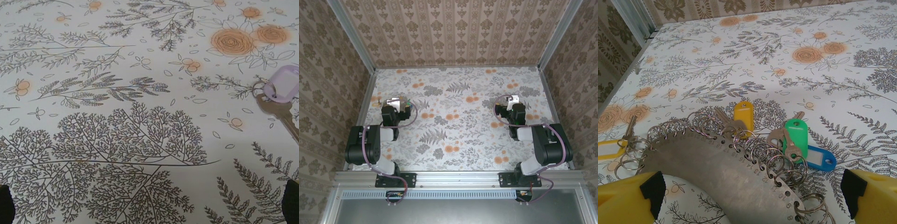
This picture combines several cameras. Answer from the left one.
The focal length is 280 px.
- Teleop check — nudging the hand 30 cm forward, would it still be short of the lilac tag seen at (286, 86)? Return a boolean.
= False
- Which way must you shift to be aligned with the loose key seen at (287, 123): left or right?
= right
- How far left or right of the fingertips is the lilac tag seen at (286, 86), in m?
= 0.113 to the right
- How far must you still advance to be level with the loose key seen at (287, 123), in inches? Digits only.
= 4.0
